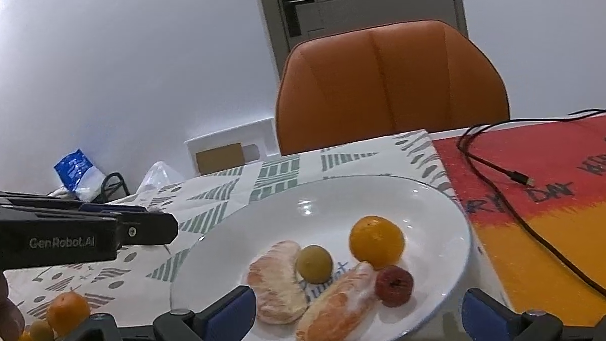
Where, right or left, would the small orange fruit at pixel column 68, row 313 be in a top-bottom flipped copy of the picture?
(A) right (B) left
B

After rotating the picture half a turn, is the small orange fruit at pixel column 68, row 313 on the left or right of the small red fruit at pixel column 394, row 285?
(A) right (B) left
A

Turning the picture 90 degrees anticlockwise into portrait, which half would hold the small red fruit at pixel column 394, row 285, the top or bottom?
(A) bottom (B) top
B

